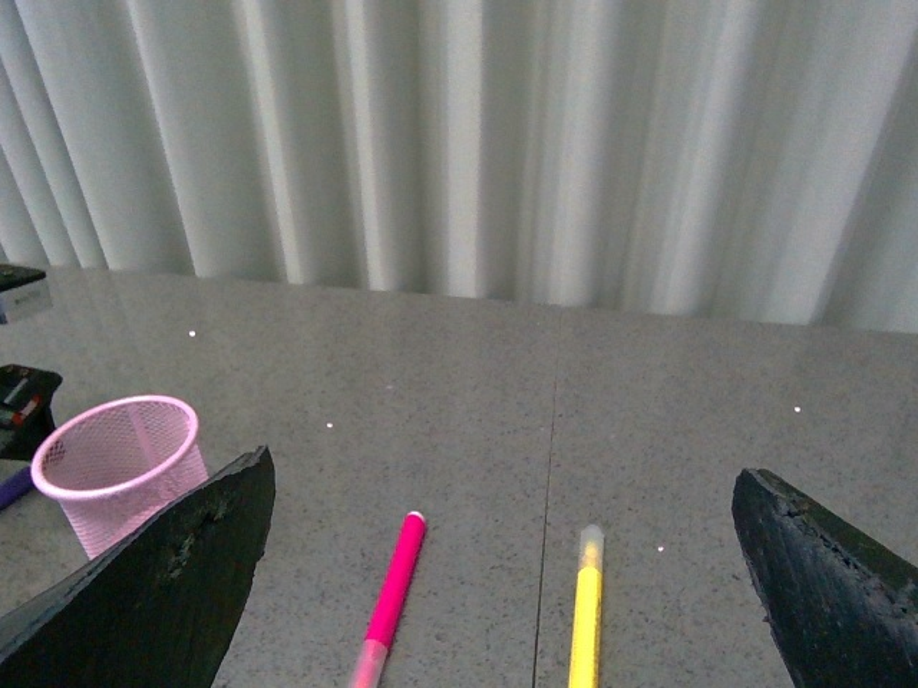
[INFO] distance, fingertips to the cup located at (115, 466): 36.7 centimeters.
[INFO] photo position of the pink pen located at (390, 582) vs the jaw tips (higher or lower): Lower.
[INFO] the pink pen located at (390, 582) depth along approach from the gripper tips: 15.7 centimeters.
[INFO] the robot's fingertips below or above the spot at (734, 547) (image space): Above.
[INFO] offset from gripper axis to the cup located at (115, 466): Left by 23.7 centimeters, down by 18.5 centimeters.
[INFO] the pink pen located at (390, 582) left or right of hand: Left.
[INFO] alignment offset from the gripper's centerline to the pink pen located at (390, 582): Left by 5.1 centimeters, down by 23.0 centimeters.
